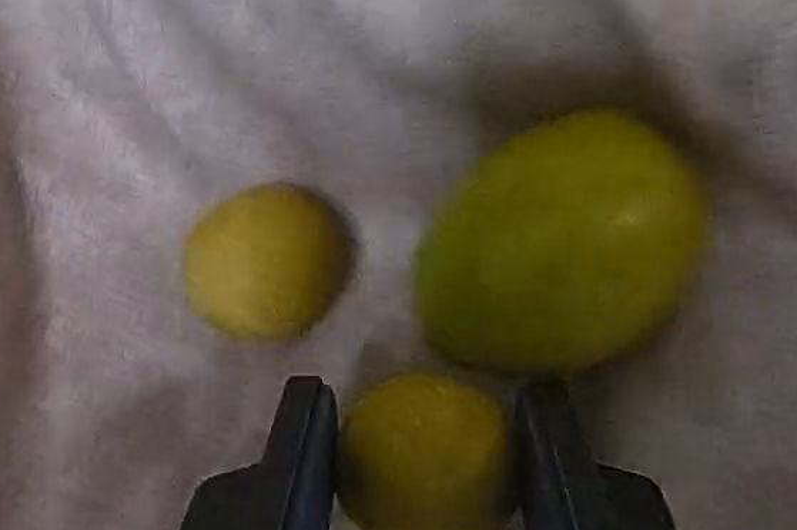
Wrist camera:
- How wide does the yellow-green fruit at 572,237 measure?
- ~0.044 meters
